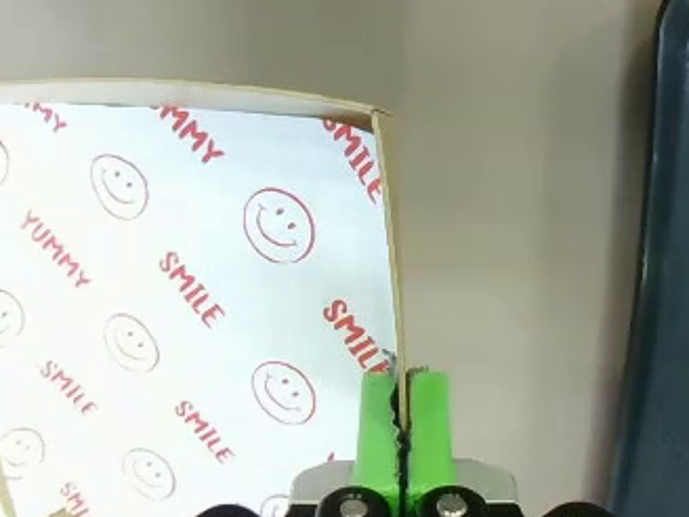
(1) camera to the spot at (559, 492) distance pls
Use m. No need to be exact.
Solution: approximately 0.37 m
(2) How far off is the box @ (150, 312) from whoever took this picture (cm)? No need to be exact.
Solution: approximately 17 cm
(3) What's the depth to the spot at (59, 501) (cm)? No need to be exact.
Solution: approximately 20 cm
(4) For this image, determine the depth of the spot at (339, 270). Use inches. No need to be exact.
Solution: approximately 6 in
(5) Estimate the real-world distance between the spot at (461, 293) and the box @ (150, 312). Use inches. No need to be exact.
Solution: approximately 7 in
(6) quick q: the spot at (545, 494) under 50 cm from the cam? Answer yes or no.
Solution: yes
